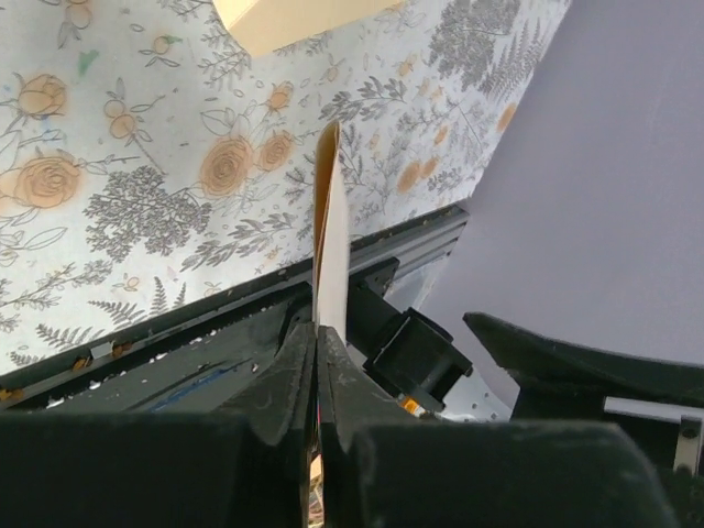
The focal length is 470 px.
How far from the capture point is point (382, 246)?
0.56 m

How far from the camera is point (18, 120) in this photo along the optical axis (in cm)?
18.3

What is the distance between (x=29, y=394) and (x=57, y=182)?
152mm

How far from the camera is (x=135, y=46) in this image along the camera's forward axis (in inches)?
8.04

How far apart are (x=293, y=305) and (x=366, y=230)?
0.11 metres

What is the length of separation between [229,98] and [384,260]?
0.35m

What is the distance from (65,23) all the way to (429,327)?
38.4 centimetres

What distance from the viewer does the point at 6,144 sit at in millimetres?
184

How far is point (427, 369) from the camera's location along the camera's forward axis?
0.46 metres

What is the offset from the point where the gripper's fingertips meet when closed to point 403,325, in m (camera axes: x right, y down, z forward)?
(0.064, 0.042, 0.337)

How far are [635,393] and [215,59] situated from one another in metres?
0.28

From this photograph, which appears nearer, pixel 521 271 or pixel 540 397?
pixel 540 397

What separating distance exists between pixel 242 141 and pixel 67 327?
151 millimetres

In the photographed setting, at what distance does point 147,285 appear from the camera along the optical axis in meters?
0.29

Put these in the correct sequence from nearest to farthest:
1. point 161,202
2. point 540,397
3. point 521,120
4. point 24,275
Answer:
point 24,275, point 161,202, point 540,397, point 521,120

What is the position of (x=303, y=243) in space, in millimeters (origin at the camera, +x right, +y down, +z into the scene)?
(-44, -18, 417)

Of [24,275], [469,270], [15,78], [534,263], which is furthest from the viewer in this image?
[469,270]

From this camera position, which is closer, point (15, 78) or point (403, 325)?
point (15, 78)

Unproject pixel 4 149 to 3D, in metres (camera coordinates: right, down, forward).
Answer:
(-0.143, -0.047, 0.184)

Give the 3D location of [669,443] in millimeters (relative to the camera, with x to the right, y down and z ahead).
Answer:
(162, 92, 251)

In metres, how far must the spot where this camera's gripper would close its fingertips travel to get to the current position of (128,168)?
0.15

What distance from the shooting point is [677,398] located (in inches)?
9.71

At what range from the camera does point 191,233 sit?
0.985ft

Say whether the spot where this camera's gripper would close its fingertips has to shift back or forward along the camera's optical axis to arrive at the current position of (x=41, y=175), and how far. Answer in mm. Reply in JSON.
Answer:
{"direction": "forward", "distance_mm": 53}

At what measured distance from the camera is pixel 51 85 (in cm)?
18.5

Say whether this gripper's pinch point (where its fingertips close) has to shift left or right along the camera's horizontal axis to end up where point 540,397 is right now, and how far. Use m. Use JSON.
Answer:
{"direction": "right", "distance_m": 0.125}

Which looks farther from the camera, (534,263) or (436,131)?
(534,263)
